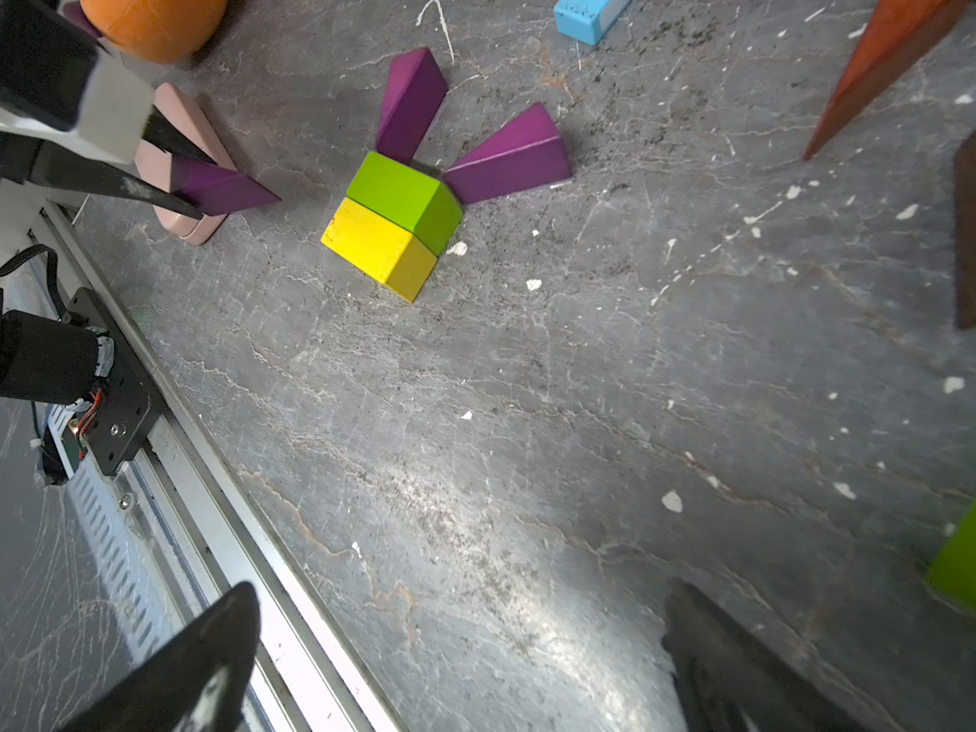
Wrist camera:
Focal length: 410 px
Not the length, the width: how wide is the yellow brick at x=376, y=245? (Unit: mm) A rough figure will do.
~29 millimetres
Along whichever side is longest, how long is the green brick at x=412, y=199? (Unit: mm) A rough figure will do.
~65 millimetres
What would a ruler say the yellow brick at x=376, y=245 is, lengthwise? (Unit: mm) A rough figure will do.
~64 millimetres
